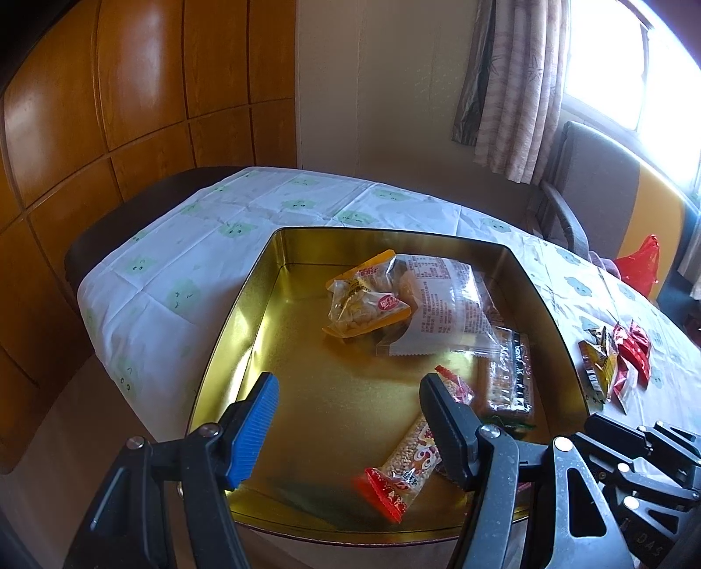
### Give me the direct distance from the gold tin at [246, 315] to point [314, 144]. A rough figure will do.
Around 162 centimeters

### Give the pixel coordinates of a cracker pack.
[508, 377]

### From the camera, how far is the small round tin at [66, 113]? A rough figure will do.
I don't see the small round tin anywhere in the frame.

